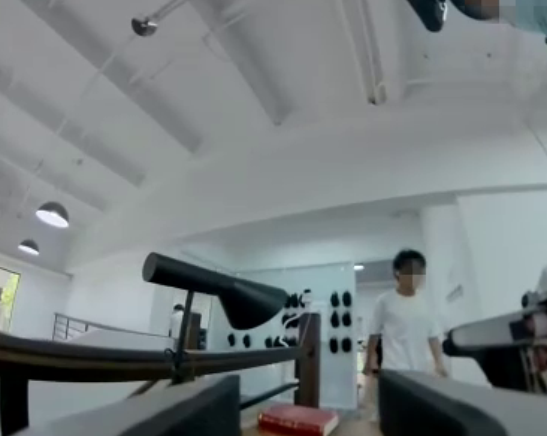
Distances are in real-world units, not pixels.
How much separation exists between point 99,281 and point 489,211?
6254 millimetres

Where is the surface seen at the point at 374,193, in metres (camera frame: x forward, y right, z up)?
(1.885, 0.877, 0.239)

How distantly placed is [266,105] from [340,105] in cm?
90.9

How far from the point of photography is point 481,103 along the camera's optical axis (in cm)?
185.3

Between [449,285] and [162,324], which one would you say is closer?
[449,285]

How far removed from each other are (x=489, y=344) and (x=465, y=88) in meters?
3.27

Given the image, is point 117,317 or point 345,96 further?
point 117,317

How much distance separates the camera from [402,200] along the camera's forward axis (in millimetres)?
1793

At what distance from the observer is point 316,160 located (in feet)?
7.88

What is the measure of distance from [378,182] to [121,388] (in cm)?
294.0

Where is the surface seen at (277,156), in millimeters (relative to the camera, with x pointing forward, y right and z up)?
(2731, 37, 745)

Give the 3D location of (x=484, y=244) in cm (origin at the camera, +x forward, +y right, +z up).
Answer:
(130.3, 162.6, -13.3)

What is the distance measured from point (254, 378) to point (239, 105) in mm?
4316

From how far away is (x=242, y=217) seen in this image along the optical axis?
2.50m

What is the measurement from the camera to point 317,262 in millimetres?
4096

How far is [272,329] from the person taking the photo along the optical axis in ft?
12.55

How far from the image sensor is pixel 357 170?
2.09m

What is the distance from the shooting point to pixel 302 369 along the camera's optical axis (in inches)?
54.32

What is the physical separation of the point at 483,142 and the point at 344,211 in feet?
5.12

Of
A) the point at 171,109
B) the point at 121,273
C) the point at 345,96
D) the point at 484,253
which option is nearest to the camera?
the point at 484,253

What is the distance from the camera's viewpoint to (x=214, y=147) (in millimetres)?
3589

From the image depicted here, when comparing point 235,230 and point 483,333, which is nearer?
point 483,333

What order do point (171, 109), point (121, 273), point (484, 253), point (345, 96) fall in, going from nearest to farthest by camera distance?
point (484, 253), point (345, 96), point (171, 109), point (121, 273)
